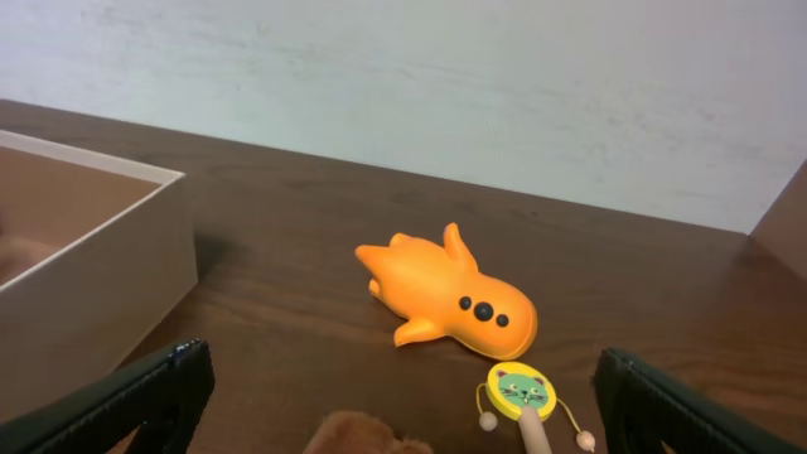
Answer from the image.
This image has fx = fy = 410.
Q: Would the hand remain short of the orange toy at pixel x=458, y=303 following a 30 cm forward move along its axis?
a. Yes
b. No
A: b. No
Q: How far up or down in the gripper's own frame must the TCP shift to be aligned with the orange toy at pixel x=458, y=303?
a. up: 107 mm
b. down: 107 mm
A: b. down: 107 mm
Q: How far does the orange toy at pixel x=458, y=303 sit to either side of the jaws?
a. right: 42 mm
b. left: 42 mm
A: a. right: 42 mm
